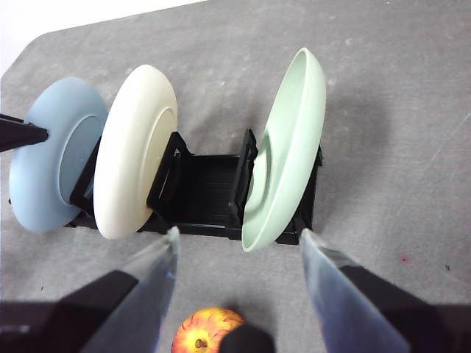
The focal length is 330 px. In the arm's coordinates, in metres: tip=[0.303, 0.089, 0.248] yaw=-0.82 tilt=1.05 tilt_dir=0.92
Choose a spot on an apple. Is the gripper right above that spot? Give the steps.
Apple: at (202, 332)
Spot straight below the gripper: (311, 351)
Error right in the image ≈ -0.086 m
Error up in the image ≈ 0.009 m
Image right, in the arm's axes = (cos(yaw), sin(yaw)) = (cos(-0.82), sin(-0.82)) = (0.682, -0.731)
Image up, in the arm's axes = (-sin(yaw), cos(yaw)) = (0.731, 0.682)
Move = error right × image right + error up × image up = -0.086 × (0.682, -0.731) + 0.009 × (0.731, 0.682) = (-0.052, 0.069) m
New position = tip + move = (0.303, 0.089) + (-0.052, 0.069) = (0.251, 0.158) m
Length of the move = √((-0.052)² + 0.069²) = 0.086 m
Lined up (within 0.02 m)? 0.086 ≥ 0.02, so no
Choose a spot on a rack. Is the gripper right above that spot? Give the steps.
Rack: at (207, 199)
Spot straight below the gripper: (311, 351)
Error right in the image ≈ -0.114 m
Error up in the image ≈ 0.184 m
Image right, in the arm's axes = (cos(yaw), sin(yaw)) = (cos(-0.82), sin(-0.82)) = (0.682, -0.731)
Image up, in the arm's axes = (-sin(yaw), cos(yaw)) = (0.731, 0.682)
Move = error right × image right + error up × image up = -0.114 × (0.682, -0.731) + 0.184 × (0.731, 0.682) = (0.057, 0.209) m
New position = tip + move = (0.303, 0.089) + (0.057, 0.209) = (0.360, 0.298) m
Length of the move = √(0.057² + 0.209²) = 0.217 m
Lined up (within 0.02 m)? 0.217 ≥ 0.02, so no
